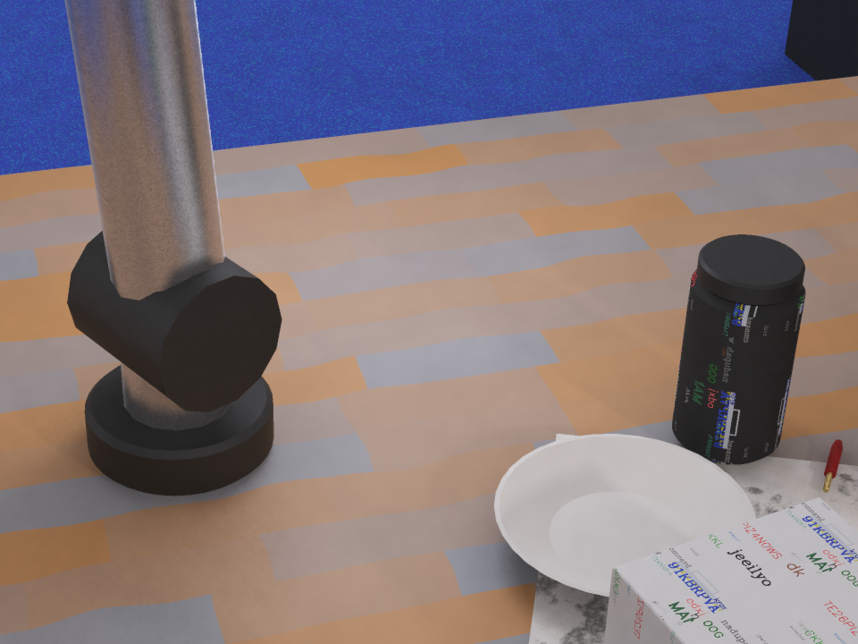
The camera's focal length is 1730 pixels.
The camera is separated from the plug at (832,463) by 110.5 cm.
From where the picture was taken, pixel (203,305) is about 101.0 cm away.
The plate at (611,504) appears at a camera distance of 106.9 cm.
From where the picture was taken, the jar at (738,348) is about 105.9 cm away.
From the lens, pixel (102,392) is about 110.3 cm away.
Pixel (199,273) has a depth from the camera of 101.8 cm.
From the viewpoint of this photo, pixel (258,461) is 109.2 cm away.
